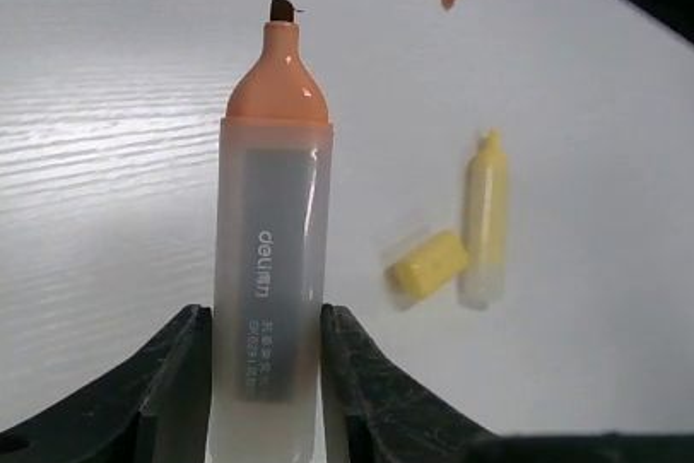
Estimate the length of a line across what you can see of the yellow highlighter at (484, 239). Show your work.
Actual size ~ 10.5 cm
Endpoints: (480, 308), (492, 131)
Apparent size = sqrt((492 - 480)**2 + (308 - 131)**2) = 177 px
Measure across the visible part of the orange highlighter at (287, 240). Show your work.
Actual size ~ 2.3 cm
Endpoints: (218, 237), (325, 243)
Apparent size = sqrt((325 - 218)**2 + (243 - 237)**2) = 107 px
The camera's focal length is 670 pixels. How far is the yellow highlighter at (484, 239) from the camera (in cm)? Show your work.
Depth = focal length * actual size / apparent size = 670 * 10.5 / 177 = 39.7 cm
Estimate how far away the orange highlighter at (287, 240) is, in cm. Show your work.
Depth = focal length * actual size / apparent size = 670 * 2.3 / 107 = 14.4 cm
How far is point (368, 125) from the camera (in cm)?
35.7
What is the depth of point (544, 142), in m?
0.42
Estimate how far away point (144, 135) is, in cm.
29.4
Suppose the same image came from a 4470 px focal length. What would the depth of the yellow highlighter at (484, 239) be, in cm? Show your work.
Depth = focal length * actual size / apparent size = 4470 * 10.5 / 177 = 265.2 cm
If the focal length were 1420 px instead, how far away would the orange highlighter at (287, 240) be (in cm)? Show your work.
Depth = focal length * actual size / apparent size = 1420 * 2.3 / 107 = 30.5 cm
